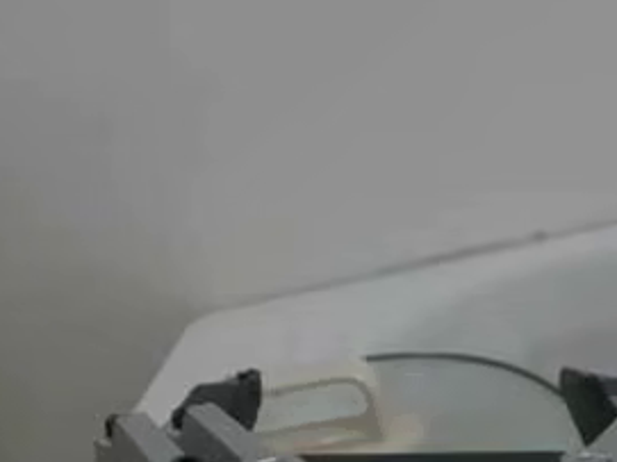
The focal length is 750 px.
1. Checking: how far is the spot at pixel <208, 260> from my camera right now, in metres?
0.705 m
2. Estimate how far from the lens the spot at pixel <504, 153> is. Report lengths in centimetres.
65.5 cm
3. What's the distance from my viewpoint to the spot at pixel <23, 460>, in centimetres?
77.9 cm
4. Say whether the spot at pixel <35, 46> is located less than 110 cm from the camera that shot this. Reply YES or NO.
YES
